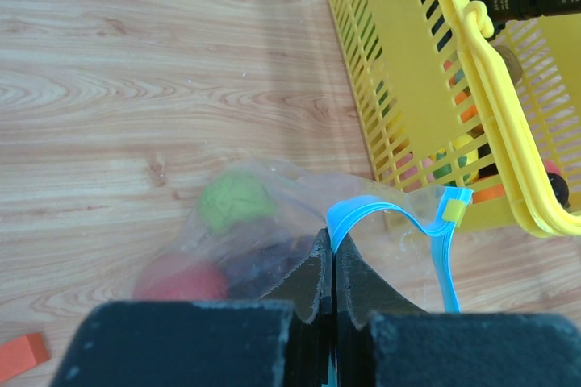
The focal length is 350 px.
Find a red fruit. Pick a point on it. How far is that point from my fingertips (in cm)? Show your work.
Where the fingertips would meet: at (334, 237), depth ≈ 14.9 cm
Red fruit: at (181, 278), depth ≈ 33.0 cm
Ahead = object depth - fingertip depth = 33.0 - 14.9 = 18.1 cm
Right of the fingertips ≈ -14.8 cm
Down from the fingertips ≈ 6.0 cm
Distance = sqrt(ahead^2 + right^2 + down^2) = sqrt(18.1^2 + (-14.8)^2 + 6.0^2) = 24.1 cm
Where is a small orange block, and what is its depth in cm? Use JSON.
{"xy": [18, 355], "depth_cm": 26.6}
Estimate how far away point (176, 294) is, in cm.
32.2
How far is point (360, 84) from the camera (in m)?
0.439
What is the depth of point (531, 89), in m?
0.513
